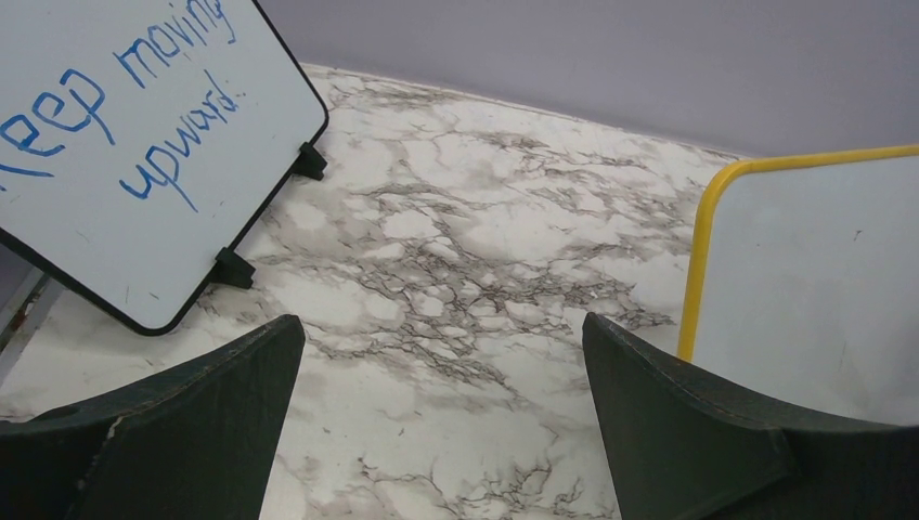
Prompt: Find the left/right offset of the board seen at 799,325 relative to the tips of the gripper. Measure in inches. Round it.
Response: Just about 8 in to the right.

Prompt: Right or left: which way to slide the gripper toward the whiteboard seen at 164,111?
Response: It's left for the whiteboard seen at 164,111.

